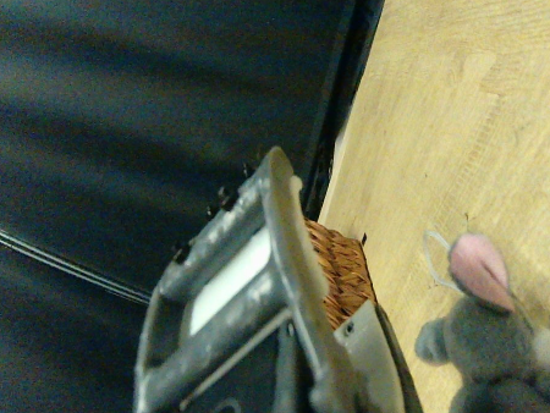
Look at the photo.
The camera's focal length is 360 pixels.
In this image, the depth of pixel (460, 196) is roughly 7.6 in.
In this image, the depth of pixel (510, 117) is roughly 6.7 in.
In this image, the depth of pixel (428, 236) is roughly 8.5 in.
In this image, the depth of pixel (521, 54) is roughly 7.0 in.
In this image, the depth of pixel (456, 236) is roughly 7.4 in.
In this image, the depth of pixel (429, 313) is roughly 7.6 in.
